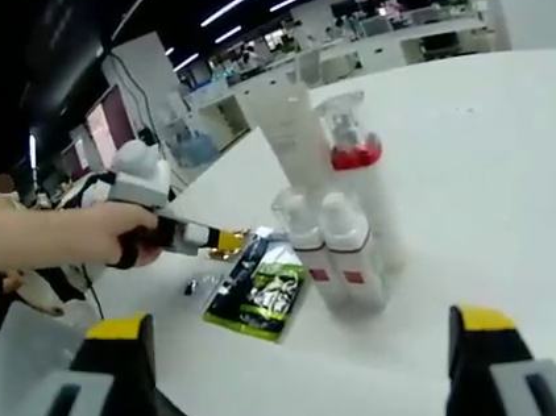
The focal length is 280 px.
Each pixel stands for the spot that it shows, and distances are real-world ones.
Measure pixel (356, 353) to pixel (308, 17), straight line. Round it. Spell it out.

five hundred seventy-one centimetres

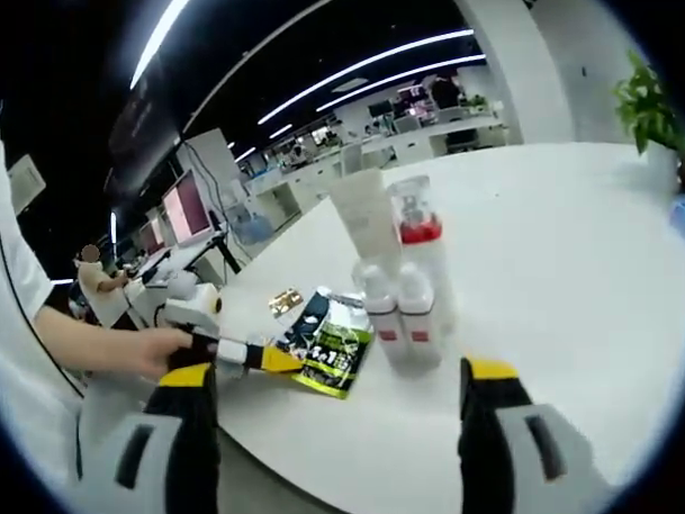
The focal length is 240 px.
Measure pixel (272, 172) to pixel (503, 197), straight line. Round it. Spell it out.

three hundred sixty-seven centimetres

